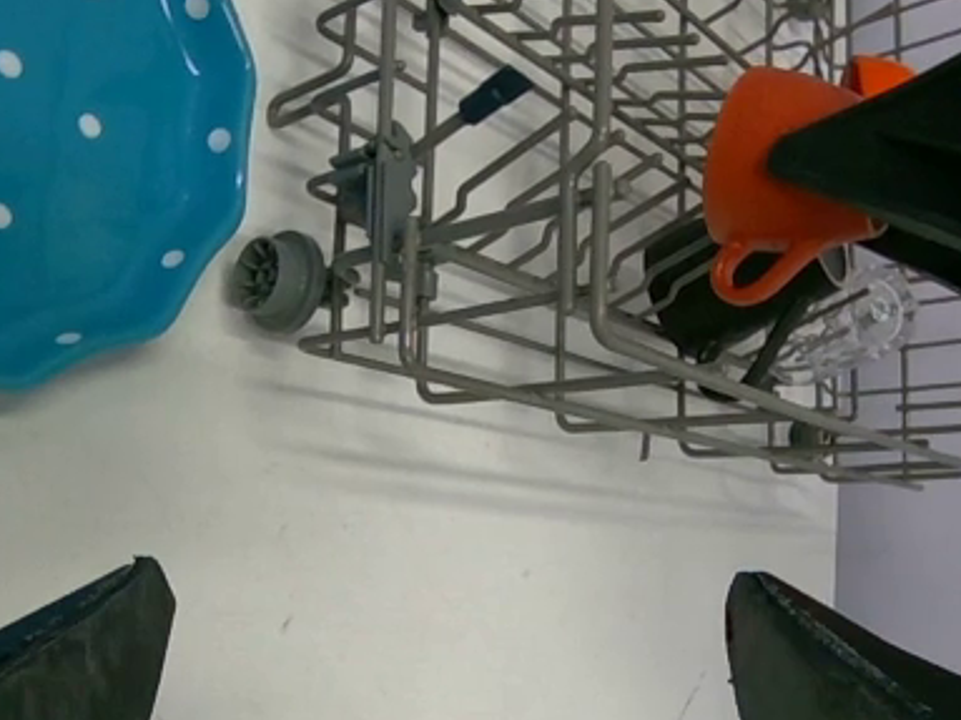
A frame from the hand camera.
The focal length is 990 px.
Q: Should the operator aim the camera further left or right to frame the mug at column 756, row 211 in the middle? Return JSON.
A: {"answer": "right"}
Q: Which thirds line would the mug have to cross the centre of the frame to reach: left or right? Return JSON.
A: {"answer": "left"}
